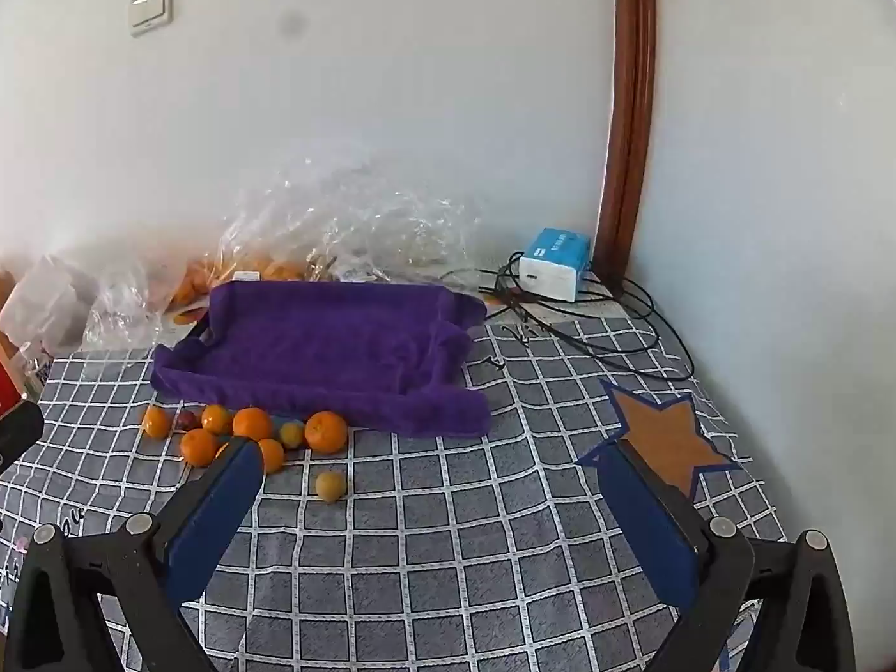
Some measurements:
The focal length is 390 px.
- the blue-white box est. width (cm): 9.3
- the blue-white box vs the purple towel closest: purple towel
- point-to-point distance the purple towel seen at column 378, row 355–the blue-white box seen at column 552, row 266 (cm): 27.9
